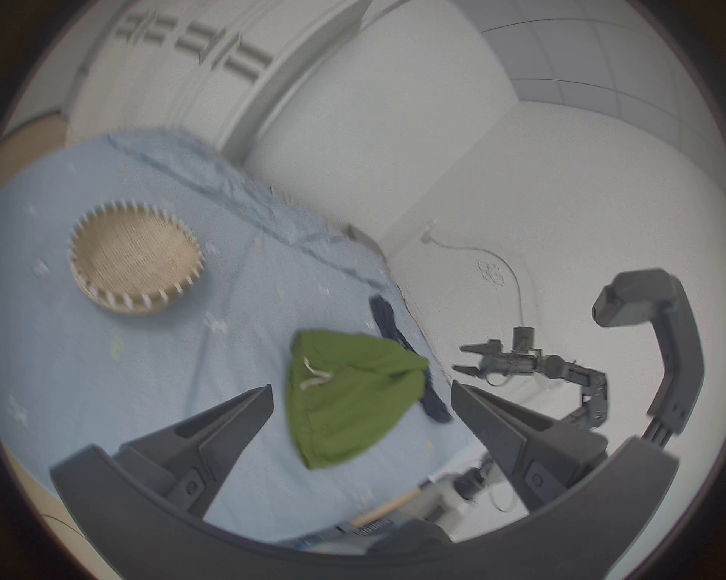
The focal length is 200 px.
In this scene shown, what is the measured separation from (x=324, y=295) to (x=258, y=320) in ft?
0.997

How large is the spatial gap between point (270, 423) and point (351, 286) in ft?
2.293

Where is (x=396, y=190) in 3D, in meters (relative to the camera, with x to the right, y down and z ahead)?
(0.333, -0.992, 1.802)

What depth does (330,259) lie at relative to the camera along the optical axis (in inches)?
36.01

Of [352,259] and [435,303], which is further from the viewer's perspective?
[435,303]

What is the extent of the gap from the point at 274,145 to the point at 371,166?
2.803 ft

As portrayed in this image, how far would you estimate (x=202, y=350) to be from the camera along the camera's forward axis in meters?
0.278

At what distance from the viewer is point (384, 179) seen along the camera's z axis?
170.7cm

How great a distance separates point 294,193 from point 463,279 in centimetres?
151.5

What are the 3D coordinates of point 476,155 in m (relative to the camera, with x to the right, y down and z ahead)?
(1.041, -1.247, 1.430)

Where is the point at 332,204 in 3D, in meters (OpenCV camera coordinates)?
(-0.289, -0.802, 1.735)

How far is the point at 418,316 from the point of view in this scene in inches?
50.74

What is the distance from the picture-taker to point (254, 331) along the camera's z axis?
0.393 m

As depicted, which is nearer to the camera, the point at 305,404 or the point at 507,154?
the point at 305,404

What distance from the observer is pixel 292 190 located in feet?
5.098

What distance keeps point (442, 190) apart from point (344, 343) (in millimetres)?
1722

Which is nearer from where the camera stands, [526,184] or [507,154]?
[526,184]

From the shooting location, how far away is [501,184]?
45.33 inches

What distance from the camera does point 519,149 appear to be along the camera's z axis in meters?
1.096

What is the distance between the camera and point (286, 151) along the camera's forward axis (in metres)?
1.335

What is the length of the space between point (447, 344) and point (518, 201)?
1045 mm

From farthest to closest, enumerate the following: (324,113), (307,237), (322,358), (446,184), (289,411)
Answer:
1. (446,184)
2. (324,113)
3. (307,237)
4. (322,358)
5. (289,411)

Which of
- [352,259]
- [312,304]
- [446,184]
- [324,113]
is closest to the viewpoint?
[312,304]
